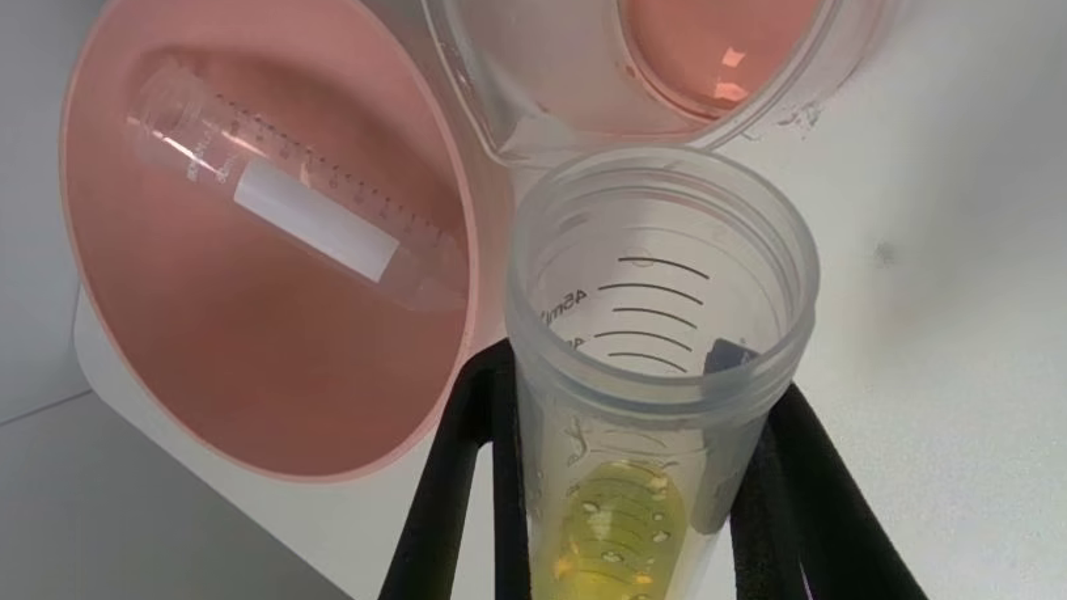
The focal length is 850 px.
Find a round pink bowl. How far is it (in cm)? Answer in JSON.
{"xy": [293, 367], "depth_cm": 30.1}
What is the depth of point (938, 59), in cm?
21.9
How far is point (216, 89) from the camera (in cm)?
26.5
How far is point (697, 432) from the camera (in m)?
0.093
